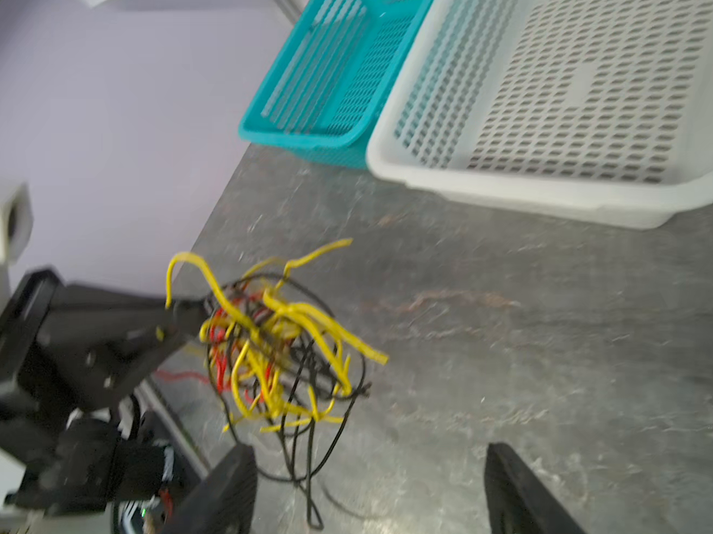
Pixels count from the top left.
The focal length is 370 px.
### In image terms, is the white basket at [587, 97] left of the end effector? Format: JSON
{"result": false}

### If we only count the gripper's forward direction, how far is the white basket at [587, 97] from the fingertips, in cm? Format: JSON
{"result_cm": 31.2}

